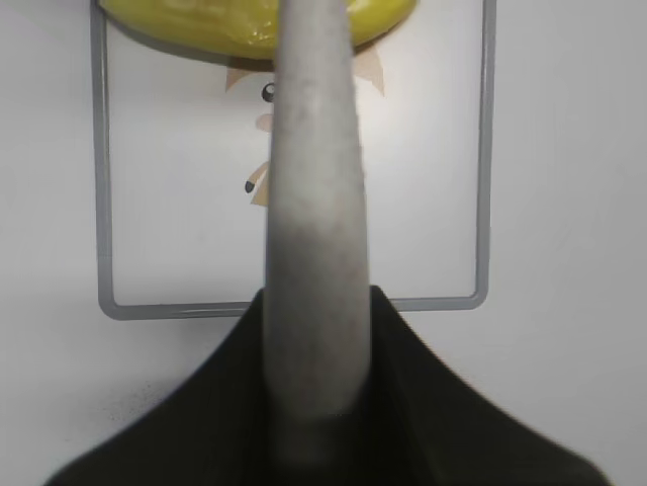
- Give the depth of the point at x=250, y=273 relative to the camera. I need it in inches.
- 11.0 inches.
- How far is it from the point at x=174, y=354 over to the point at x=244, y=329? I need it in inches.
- 8.0 inches.
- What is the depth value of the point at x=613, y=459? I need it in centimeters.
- 30.9 centimeters.
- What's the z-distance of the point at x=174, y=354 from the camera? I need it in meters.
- 0.284 meters.
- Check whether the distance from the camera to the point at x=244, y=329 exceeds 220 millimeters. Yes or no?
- No.
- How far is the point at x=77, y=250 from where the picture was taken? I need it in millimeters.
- 275 millimeters.
